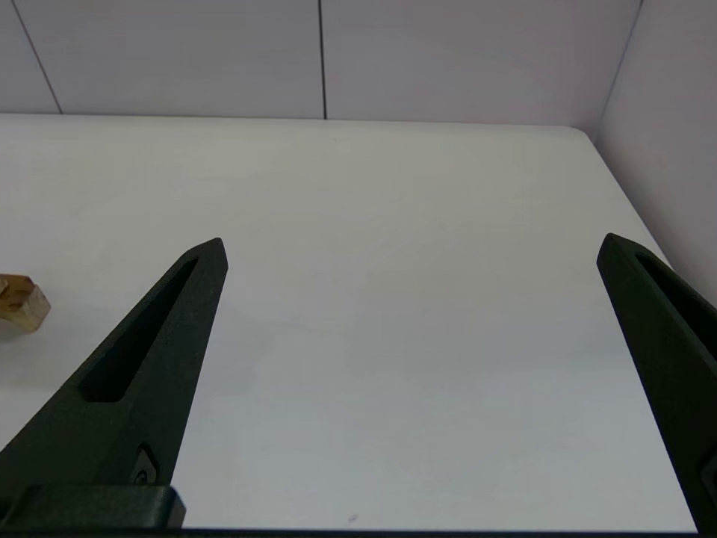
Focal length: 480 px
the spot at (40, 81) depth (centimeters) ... 67
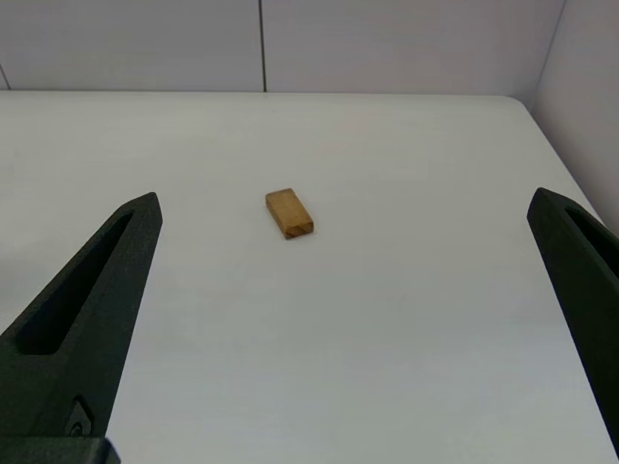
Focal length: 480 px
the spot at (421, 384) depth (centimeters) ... 34
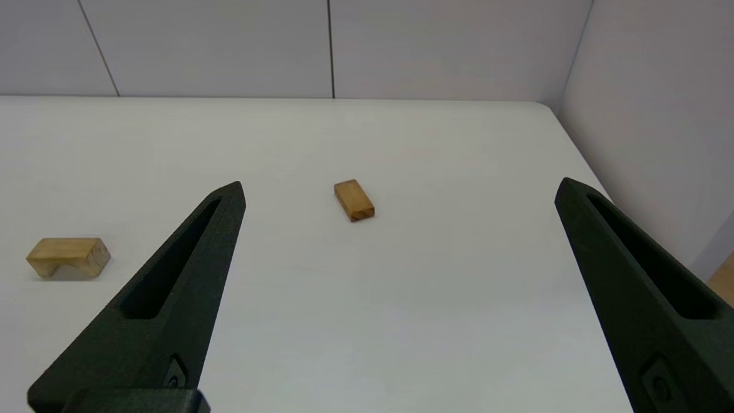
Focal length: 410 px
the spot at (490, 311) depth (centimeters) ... 36
